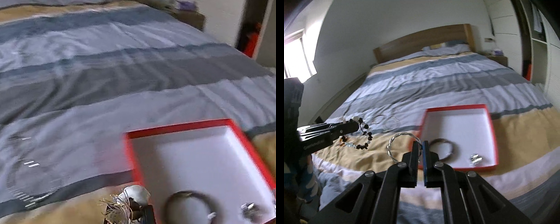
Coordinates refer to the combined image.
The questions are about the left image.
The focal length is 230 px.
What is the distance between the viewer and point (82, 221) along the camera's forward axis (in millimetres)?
260

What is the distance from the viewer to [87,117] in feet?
1.429

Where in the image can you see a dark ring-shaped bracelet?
(193,215)

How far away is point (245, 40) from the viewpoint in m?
1.638

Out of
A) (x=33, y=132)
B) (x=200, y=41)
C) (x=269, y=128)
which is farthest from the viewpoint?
(x=200, y=41)

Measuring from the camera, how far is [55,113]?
437 millimetres

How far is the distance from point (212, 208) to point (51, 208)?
230mm

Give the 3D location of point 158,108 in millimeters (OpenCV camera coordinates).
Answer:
(42, -7, 468)

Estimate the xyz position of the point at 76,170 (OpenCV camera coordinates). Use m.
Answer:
(-0.094, 0.088, 0.332)

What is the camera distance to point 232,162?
0.377 meters

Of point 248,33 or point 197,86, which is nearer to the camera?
point 197,86

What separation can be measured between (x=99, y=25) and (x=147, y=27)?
8.28 inches

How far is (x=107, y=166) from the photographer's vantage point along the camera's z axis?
0.346 meters

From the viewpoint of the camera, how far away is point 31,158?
340 mm

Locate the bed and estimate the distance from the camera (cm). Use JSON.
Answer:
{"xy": [49, 85], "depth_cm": 52.2}

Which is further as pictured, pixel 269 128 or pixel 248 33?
pixel 248 33

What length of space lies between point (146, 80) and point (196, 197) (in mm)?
323

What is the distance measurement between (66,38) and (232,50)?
2.057ft

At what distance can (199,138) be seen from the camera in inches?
16.21
